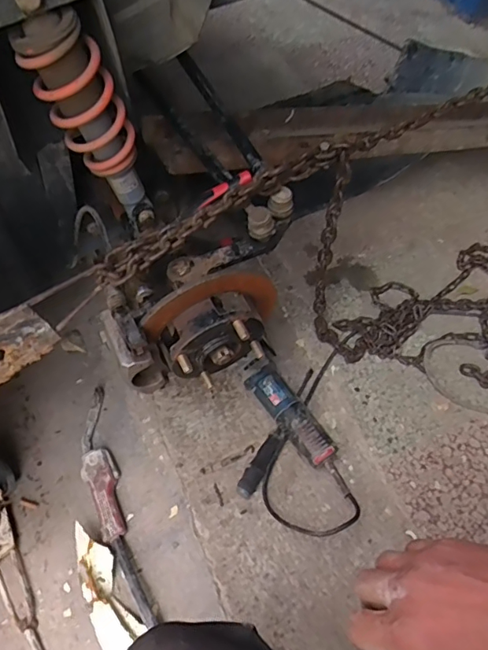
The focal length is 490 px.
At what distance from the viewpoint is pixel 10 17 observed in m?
0.43

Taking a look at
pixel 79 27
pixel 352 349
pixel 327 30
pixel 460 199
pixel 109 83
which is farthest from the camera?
pixel 327 30

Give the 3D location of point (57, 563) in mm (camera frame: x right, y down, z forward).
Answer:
(-297, 380, 776)

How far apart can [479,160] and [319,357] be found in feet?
2.16

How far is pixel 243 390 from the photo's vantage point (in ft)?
2.90

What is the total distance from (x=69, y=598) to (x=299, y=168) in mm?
725

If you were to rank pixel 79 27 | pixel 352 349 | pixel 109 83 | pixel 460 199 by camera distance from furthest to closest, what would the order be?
pixel 460 199 → pixel 352 349 → pixel 109 83 → pixel 79 27

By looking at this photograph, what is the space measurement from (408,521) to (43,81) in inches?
30.68

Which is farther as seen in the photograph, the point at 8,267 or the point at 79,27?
the point at 8,267

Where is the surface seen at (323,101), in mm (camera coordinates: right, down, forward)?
(202, -571, 1244)

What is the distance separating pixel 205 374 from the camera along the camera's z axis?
2.169 feet

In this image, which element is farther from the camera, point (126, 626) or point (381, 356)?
point (381, 356)

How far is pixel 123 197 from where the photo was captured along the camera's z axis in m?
0.65

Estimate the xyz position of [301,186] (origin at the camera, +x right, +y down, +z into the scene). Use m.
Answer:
(0.132, -0.319, 1.122)

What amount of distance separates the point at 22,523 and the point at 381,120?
1.04m

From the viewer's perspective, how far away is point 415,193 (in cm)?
117.1

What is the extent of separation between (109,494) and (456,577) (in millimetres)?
609

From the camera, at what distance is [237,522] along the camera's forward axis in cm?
77.5

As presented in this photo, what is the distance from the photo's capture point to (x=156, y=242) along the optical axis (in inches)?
23.05

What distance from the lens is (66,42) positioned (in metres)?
0.46

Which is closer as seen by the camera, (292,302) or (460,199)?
(292,302)

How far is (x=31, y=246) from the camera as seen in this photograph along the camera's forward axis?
706mm

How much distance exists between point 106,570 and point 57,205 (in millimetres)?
554
